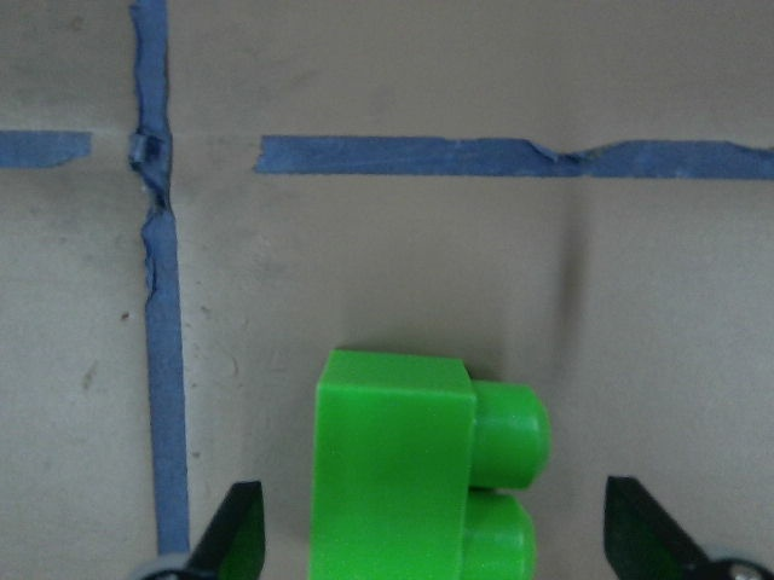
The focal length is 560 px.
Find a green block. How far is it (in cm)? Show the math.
Location: (413, 434)
Edges: (314, 464), (536, 474)
Span in pixels = √((536 − 314)² + (474 − 464)²) = 222 px
Physical span ≈ 5.5 cm
Distance = focal length × physical span / span in pixels = 560 × 5.5 / 222 = 13.9 cm
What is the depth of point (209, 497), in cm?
17.0
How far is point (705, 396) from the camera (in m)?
0.163
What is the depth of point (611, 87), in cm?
14.9
